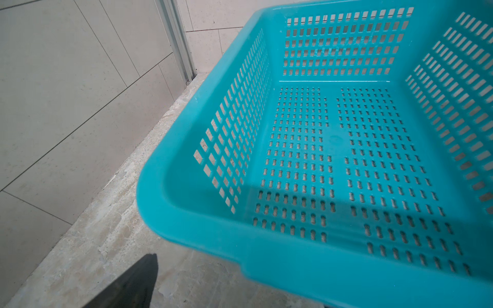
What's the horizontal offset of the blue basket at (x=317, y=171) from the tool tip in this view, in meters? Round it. right 0.09 m
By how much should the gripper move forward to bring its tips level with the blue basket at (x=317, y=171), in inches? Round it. around 4 in
